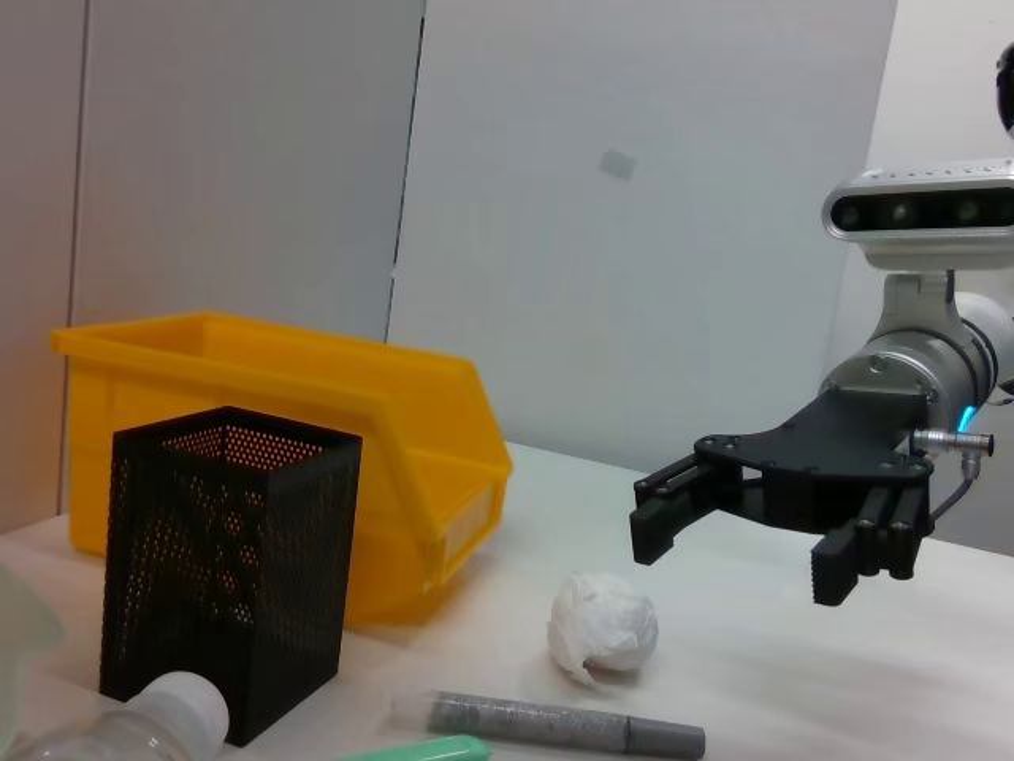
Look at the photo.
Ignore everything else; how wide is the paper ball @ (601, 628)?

2.1 inches

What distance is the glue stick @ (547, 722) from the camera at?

15.7 inches

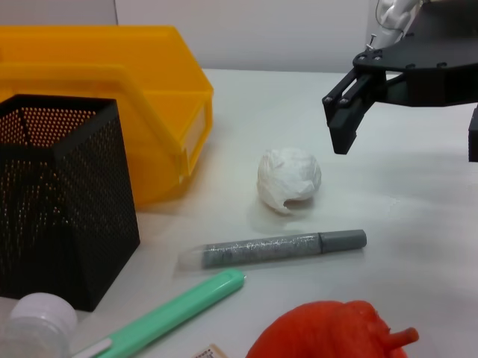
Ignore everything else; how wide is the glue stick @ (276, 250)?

0.6 inches

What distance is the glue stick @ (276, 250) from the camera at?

12.1 inches

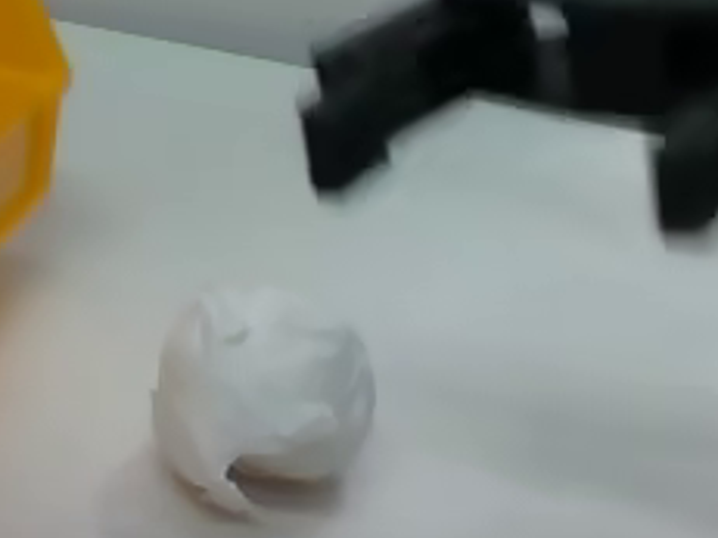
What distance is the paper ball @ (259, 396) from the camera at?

16.8 inches

